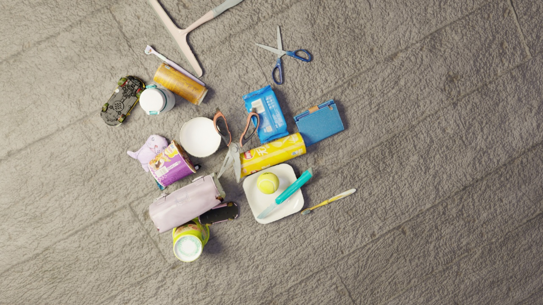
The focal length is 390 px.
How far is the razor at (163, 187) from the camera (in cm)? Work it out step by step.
Edges: (156, 183), (201, 166)
Actual size across the view ~ 14.2 cm
Size in the image = sqrt((201 - 156)**2 + (183 - 166)**2) = 48 px
Distance = focal length * actual size / size in the image = 390 * 14.2 / 48 = 115.4 cm
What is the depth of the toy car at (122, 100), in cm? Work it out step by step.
Edges: (137, 76), (107, 124)
Actual size across the view ~ 15.8 cm
Size in the image = sqrt((137 - 107)**2 + (124 - 76)**2) = 57 px
Distance = focal length * actual size / size in the image = 390 * 15.8 / 57 = 108.1 cm
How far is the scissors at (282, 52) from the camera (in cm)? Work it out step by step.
Edges: (255, 43), (284, 79)
Actual size across the view ~ 13.5 cm
Size in the image = sqrt((284 - 255)**2 + (79 - 43)**2) = 46 px
Distance = focal length * actual size / size in the image = 390 * 13.5 / 46 = 114.5 cm
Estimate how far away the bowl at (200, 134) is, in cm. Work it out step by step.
Edges: (179, 137), (221, 137)
Actual size across the view ~ 12.1 cm
Size in the image = 221 - 179 = 42 px
Distance = focal length * actual size / size in the image = 390 * 12.1 / 42 = 112.4 cm
